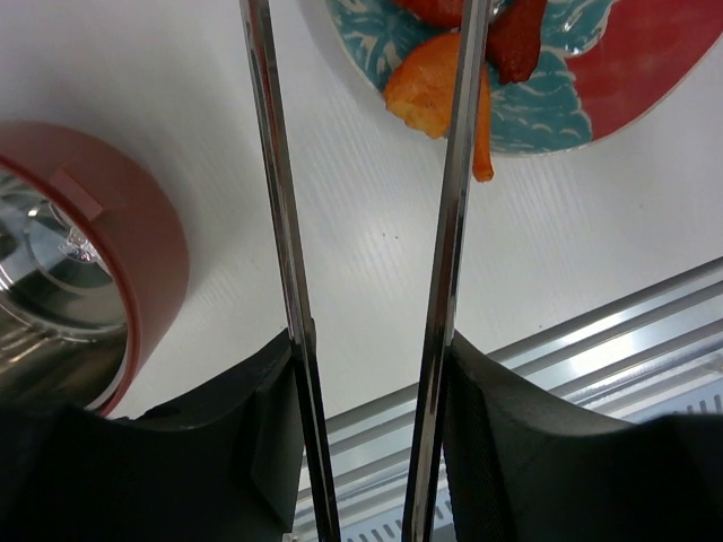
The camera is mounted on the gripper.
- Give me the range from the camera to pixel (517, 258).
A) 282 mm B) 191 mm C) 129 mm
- A
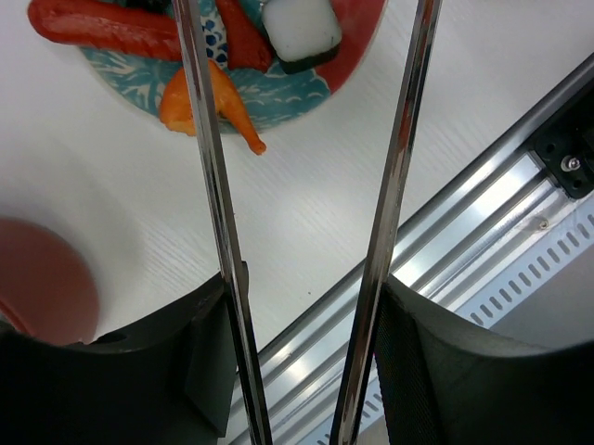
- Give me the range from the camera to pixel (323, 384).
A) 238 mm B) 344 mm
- B
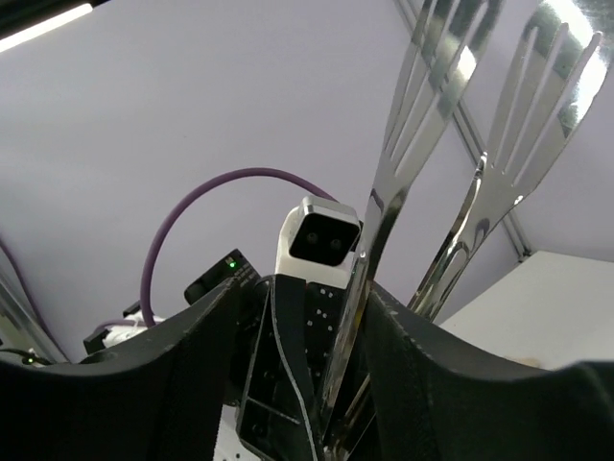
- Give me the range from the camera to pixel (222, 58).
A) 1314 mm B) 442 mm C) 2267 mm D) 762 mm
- D
